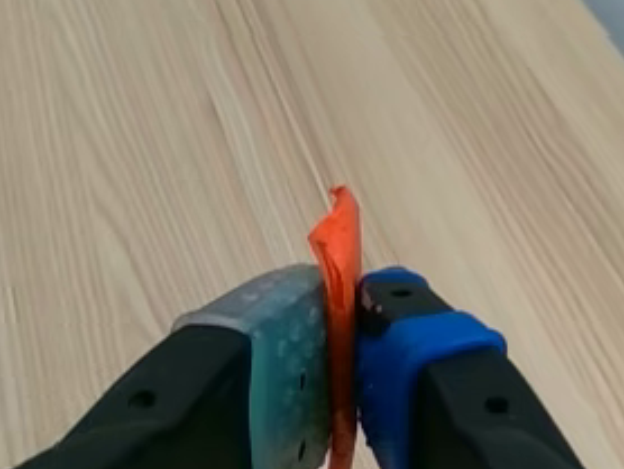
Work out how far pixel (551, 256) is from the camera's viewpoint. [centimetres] about 39.8 cm
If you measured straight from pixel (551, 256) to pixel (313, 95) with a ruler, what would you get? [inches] about 5.5 in
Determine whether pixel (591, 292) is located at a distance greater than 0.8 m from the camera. no
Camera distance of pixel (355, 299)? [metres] about 0.123 m
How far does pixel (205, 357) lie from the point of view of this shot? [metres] about 0.097 m
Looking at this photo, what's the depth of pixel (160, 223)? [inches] about 14.7 in
